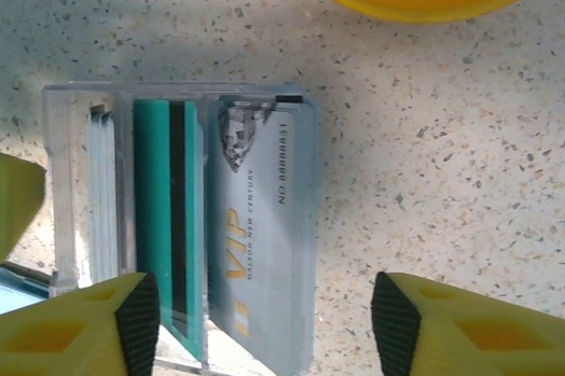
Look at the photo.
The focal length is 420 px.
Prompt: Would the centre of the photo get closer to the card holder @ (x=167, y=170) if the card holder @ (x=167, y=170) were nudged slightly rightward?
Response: yes

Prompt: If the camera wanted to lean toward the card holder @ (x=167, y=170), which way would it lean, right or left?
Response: left

